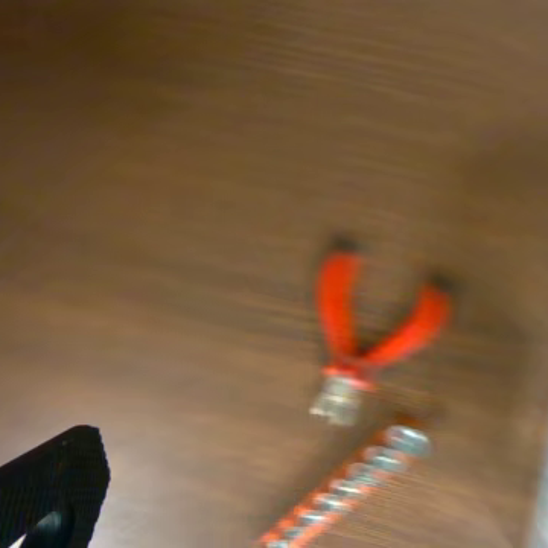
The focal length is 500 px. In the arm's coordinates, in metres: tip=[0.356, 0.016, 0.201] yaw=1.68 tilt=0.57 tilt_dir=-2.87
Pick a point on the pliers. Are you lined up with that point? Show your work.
Pliers: pixel (353, 367)
Going straight down, the gripper lands at: (377, 368)
Gap right in the image ≈ -0.014 m
Gap up in the image ≈ 0.001 m
Image right, in the arm's axes = (cos(yaw), sin(yaw)) = (cos(1.68), sin(1.68)) = (-0.109, 0.994)
Image up, in the arm's axes = (-sin(yaw), cos(yaw)) = (-0.994, -0.109)
Move = gap right × image right + gap up × image up = -0.014 × (-0.109, 0.994) + 0.001 × (-0.994, -0.109) = (0.001, -0.014) m
Target = tip + move = (0.356, 0.016) + (0.001, -0.014) = (0.357, 0.002) m
Length of the move = √(0.001² + (-0.014)²) = 0.014 m
Lined up (within 0.02 m)? 0.014 < 0.02, so yes
